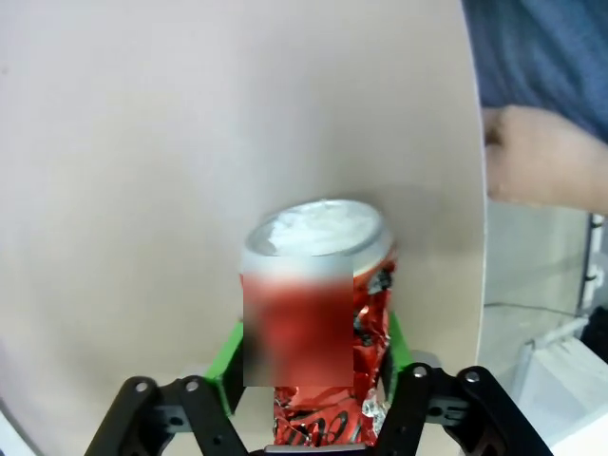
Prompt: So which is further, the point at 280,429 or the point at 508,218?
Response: the point at 508,218

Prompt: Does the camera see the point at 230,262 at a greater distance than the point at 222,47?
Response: yes

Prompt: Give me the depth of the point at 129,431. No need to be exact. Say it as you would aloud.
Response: seven centimetres

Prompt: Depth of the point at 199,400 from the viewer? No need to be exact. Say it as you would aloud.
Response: nine centimetres

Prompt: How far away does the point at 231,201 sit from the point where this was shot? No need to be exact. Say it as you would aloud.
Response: thirteen centimetres

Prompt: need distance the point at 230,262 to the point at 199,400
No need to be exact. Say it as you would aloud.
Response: six centimetres

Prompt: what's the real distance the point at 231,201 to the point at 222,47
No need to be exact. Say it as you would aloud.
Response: six centimetres

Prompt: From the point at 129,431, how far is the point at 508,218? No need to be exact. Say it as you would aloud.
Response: one hundred twenty-eight centimetres

